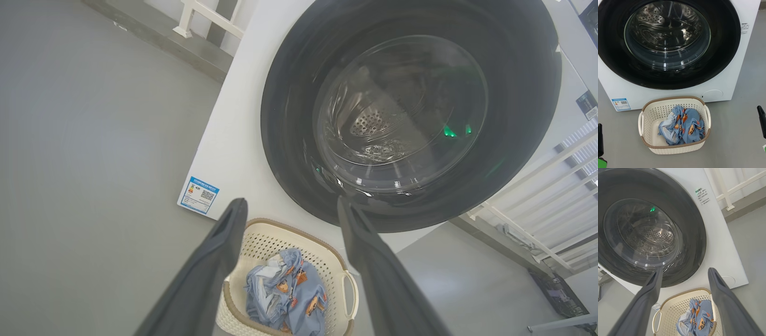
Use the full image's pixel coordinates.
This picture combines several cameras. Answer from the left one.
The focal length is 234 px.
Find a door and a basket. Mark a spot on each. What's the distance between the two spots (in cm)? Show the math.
Door: at (290, 94), depth ~ 36.1 cm
Basket: at (299, 238), depth ~ 57.1 cm
Difference across the image ~ 29.2 cm
Depth difference = 57.1 - 36.1 = 21.0 cm
Total distance = sqrt(difference across the image**2 + depth difference**2) = sqrt(29.2**2 + 21.0**2) = 36.0 cm
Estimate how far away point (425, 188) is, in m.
0.48
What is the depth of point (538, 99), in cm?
34.8
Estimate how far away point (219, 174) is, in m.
0.49
